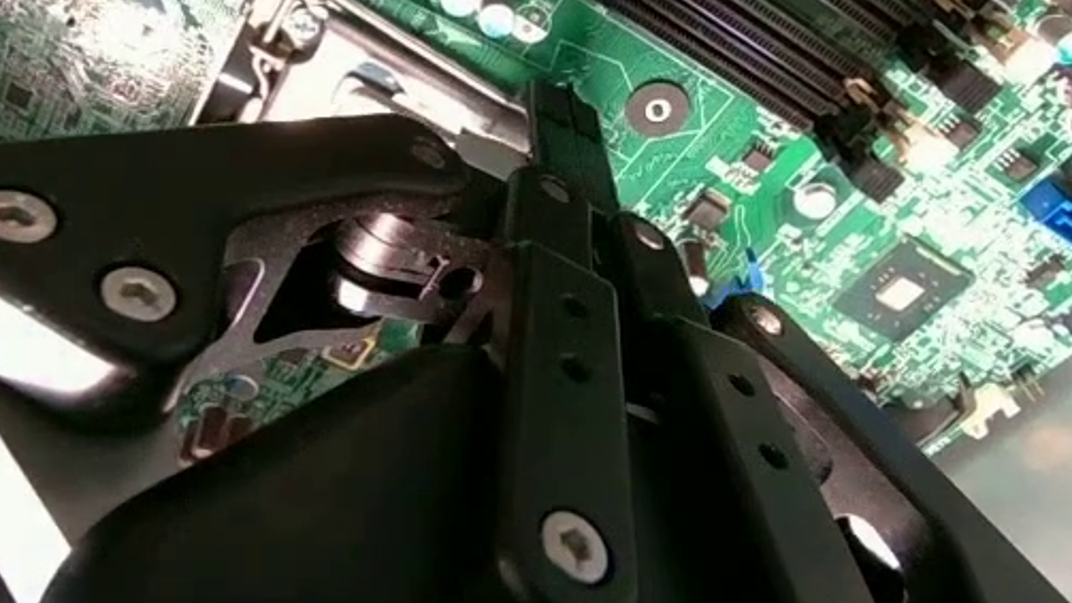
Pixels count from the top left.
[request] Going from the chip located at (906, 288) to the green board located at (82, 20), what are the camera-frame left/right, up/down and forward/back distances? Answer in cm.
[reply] 16 cm to the left, then 5 cm up, then 3 cm back
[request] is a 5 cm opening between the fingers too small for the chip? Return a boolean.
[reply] false
